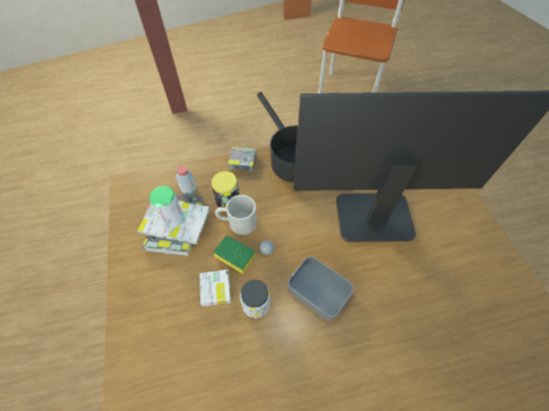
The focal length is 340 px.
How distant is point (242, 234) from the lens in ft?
3.291

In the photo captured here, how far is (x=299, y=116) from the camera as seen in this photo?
2.273 feet

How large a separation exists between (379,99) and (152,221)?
0.695 metres

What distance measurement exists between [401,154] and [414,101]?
0.512 ft

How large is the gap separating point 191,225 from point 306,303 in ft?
1.279

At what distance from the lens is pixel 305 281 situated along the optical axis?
3.029 ft

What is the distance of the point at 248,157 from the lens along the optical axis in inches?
44.62

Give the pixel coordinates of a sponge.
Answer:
[234,253]

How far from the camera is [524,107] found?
680 millimetres

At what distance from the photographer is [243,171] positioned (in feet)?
3.733

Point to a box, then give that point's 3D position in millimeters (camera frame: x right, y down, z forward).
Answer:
[214, 288], at (-156, 217, 890)

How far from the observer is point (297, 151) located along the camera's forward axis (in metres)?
0.779

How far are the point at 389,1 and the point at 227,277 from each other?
7.241ft

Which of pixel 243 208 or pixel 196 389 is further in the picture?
pixel 243 208

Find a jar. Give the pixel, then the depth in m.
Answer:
(225, 188), 0.970 m

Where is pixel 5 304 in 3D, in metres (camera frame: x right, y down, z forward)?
(-1.392, 0.513, 1.758)

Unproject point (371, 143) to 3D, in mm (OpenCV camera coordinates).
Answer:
(216, -139, 761)

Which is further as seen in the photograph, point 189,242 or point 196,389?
point 189,242

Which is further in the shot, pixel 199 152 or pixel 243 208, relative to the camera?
pixel 199 152

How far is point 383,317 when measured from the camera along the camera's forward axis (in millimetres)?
873
